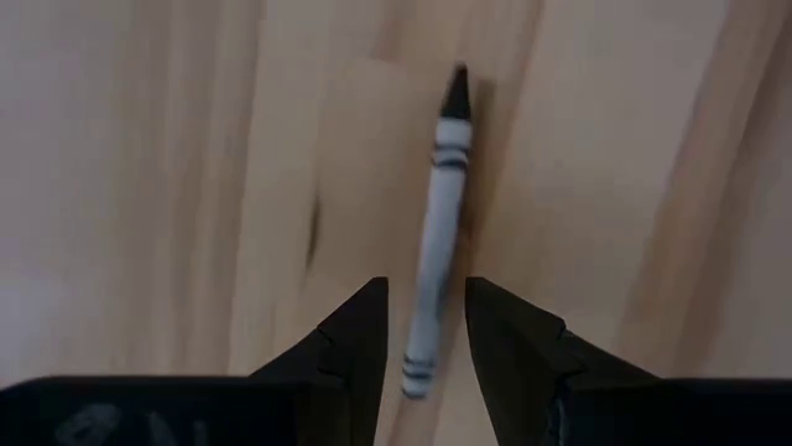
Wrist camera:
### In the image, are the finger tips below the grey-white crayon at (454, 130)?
yes

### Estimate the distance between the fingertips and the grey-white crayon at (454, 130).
4.4 centimetres

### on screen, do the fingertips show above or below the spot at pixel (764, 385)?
above

